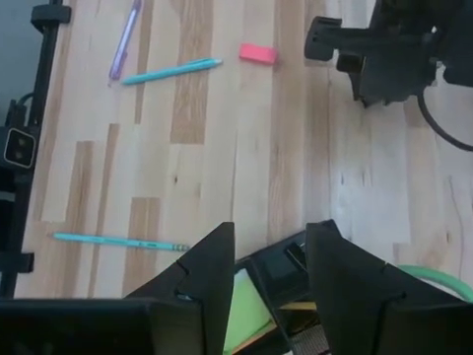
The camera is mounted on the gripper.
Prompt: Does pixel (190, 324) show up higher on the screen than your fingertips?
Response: No

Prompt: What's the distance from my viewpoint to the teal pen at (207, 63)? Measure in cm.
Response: 44 centimeters

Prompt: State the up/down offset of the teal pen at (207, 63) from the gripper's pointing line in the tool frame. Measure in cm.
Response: 5 centimeters up

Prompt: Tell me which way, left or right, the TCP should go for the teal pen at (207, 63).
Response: Left

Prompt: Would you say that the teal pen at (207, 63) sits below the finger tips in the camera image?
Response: No

